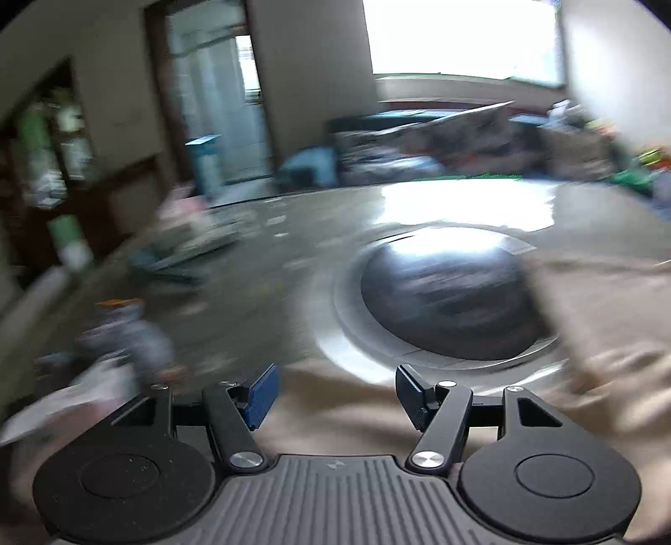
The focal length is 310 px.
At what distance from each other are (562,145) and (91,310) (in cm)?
253.9

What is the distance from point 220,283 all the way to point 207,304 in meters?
0.042

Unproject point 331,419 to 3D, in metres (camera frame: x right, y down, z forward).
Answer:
(-0.003, 0.084, 0.195)

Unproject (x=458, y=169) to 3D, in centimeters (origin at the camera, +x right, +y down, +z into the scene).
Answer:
(75.6, -76.3, 169.5)

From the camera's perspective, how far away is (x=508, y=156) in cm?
163.1

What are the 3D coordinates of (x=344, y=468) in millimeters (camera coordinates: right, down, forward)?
(2, 38, 60)

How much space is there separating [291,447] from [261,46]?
7.320ft

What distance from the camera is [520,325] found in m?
0.239

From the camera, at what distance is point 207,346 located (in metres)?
0.269

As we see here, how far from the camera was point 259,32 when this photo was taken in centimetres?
144.4

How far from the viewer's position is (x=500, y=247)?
0.344m

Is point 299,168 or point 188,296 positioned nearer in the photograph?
point 188,296

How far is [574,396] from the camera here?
167 millimetres

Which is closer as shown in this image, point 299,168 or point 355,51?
point 299,168

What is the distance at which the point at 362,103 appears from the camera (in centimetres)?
177.3

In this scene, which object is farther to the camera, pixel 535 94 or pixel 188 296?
pixel 535 94

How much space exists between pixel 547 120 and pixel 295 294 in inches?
98.79

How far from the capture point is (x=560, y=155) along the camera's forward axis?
5.234 feet

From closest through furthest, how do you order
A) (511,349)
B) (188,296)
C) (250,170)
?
1. (511,349)
2. (188,296)
3. (250,170)

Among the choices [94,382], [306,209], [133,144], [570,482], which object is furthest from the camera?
[133,144]

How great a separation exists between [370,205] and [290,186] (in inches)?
34.97

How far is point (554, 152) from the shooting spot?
1.611m

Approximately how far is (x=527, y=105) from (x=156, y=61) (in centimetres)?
313.8
